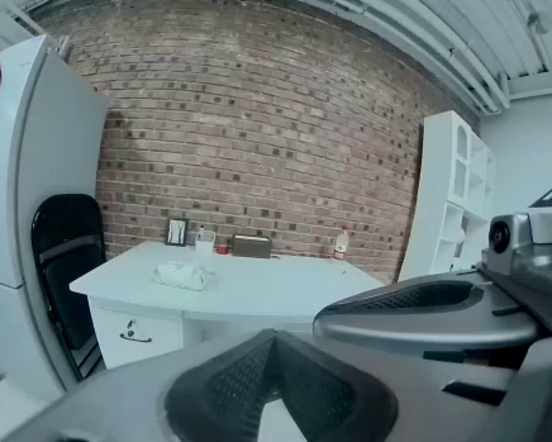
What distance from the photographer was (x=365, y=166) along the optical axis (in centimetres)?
120.1

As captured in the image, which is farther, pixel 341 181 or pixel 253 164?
pixel 341 181

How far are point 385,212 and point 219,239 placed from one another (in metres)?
1.150

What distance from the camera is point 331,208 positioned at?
1175 mm

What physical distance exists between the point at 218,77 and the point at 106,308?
1.194m

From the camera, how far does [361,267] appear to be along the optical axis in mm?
1292

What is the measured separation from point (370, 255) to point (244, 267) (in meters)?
0.957

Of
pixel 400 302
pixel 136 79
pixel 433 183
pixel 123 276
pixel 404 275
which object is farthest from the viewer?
pixel 404 275

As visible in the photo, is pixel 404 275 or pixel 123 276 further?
pixel 404 275

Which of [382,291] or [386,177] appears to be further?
[386,177]

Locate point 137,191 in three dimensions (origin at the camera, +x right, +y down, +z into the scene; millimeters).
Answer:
(-747, -169, 899)

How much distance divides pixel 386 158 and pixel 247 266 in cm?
119.6

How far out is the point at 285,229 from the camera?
1122 millimetres

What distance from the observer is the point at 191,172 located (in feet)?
3.154

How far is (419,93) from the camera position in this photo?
127.2cm

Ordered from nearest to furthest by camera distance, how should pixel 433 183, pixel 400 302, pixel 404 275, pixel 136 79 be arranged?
pixel 400 302 → pixel 136 79 → pixel 433 183 → pixel 404 275

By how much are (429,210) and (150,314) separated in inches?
66.04

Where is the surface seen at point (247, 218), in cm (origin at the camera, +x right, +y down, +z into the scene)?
(-15.9, -1.5, 106.2)

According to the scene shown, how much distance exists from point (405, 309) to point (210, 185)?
1.033m

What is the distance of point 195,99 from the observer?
2.999ft

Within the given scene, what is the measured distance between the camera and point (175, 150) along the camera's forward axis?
0.925 metres

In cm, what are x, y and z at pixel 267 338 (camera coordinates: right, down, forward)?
(-0.4, 6.1, 8.9)

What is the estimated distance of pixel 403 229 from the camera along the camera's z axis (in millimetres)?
1351
